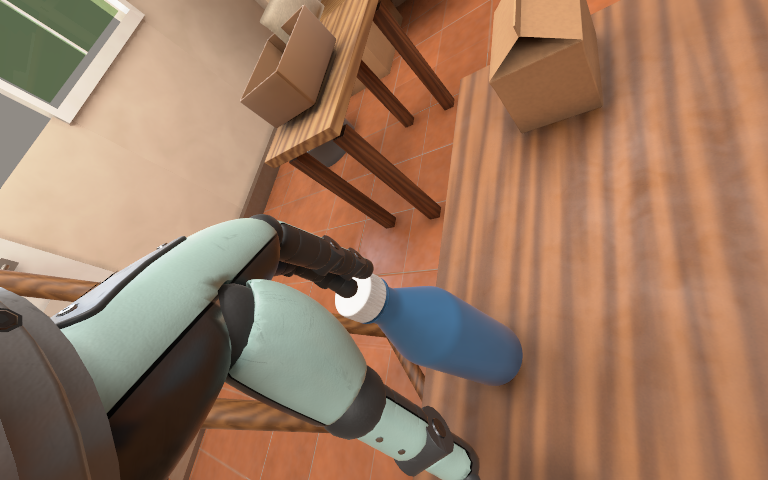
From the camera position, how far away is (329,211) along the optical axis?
1970 millimetres

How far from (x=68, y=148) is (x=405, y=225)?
1861mm

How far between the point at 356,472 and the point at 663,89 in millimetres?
1299

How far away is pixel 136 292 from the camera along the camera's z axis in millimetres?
61

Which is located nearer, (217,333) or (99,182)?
(217,333)

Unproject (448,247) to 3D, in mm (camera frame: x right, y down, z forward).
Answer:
(89, 10, 473)

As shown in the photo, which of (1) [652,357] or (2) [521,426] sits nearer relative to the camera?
(1) [652,357]

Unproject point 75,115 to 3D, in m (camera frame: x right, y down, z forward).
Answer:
(-1.679, -0.678, 1.866)

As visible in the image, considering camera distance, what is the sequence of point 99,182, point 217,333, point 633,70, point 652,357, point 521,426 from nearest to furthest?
point 217,333 < point 652,357 < point 521,426 < point 633,70 < point 99,182

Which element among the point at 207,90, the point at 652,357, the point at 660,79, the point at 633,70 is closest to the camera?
the point at 652,357

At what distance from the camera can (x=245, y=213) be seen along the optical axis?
246.3cm

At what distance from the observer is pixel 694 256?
0.295 meters

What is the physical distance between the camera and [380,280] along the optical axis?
9.22 inches

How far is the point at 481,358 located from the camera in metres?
0.292

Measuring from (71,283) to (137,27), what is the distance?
2156 mm

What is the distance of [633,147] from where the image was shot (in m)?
0.367

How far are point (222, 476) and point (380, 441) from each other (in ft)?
6.576

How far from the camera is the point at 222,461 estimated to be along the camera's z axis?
5.446 ft

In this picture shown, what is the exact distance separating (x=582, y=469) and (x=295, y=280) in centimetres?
174.6

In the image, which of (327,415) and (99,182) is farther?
(99,182)

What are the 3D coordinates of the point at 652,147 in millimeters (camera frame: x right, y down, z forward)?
(277, -96, 354)

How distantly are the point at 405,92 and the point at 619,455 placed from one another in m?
1.978

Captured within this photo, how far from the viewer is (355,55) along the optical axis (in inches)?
42.72
